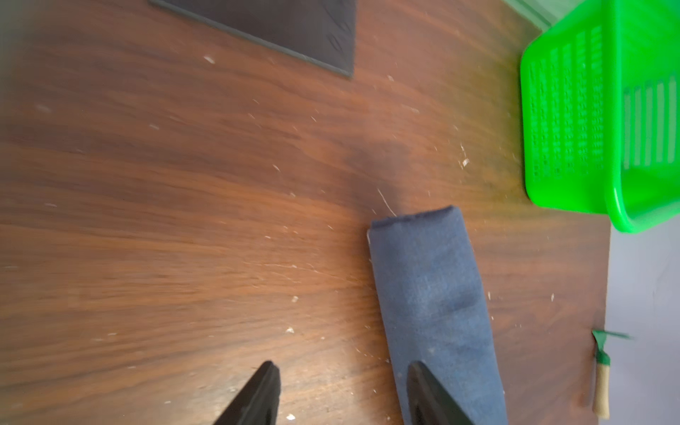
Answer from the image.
### If the fabric near 428,281 were picked up and set down at the green basket near 598,69, which way would it have moved across the image: left or right?
right

### quick one: in the image, would the green basket near 598,69 go down or up to get to the fabric near 428,281?
down

### The green basket near 598,69 is fixed in place. Closer to the camera or farther from it: which way does the fabric near 428,281 have to go to reach it?
farther

